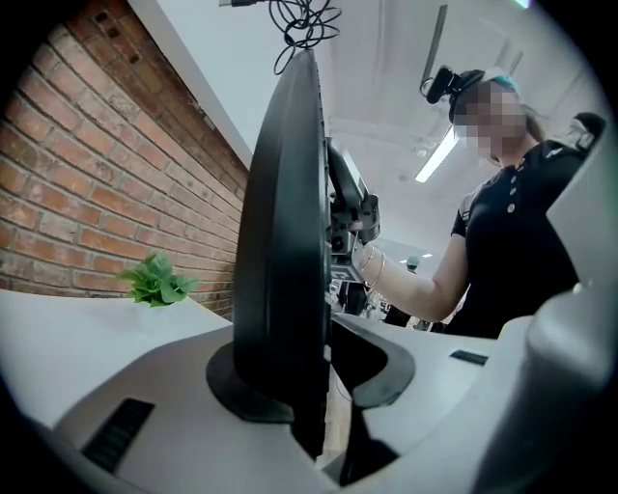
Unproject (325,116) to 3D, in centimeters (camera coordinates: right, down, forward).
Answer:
(22.4, -152.9, 140.1)

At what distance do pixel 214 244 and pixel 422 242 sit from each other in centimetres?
415.8

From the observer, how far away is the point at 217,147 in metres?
0.505

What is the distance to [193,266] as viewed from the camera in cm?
56.3

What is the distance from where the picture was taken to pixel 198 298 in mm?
615

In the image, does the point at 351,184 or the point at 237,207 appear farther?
the point at 237,207

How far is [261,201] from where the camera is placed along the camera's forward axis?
2.49 inches

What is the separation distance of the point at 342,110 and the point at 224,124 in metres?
1.750

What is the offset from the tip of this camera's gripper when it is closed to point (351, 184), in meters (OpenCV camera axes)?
(0.040, -0.119, 0.041)

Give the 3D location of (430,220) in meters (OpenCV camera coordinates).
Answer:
(2.660, -0.521, 2.594)

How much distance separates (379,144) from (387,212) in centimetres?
153.7

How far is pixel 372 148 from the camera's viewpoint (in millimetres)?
1832

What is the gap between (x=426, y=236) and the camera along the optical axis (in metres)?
2.944

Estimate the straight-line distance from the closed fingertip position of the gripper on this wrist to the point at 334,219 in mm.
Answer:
132

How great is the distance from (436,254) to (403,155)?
3021 mm

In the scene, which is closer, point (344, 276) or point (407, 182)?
point (344, 276)

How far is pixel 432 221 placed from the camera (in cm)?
259.7

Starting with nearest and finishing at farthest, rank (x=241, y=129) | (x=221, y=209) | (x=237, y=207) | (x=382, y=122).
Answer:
(x=241, y=129)
(x=221, y=209)
(x=237, y=207)
(x=382, y=122)

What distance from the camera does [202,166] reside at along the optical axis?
47.4cm

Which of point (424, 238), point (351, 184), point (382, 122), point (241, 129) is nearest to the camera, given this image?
point (351, 184)

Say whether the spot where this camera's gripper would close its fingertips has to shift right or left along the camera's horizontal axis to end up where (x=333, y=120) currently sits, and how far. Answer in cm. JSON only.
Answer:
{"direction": "right", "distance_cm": 34.2}

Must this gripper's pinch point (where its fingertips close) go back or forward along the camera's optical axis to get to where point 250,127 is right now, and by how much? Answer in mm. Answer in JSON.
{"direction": "forward", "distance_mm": 373}

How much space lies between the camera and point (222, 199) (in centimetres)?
64.0

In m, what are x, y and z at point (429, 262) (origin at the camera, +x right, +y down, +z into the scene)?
(3.274, 0.496, 3.240)

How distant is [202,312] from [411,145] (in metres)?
2.639

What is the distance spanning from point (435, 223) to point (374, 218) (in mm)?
3660
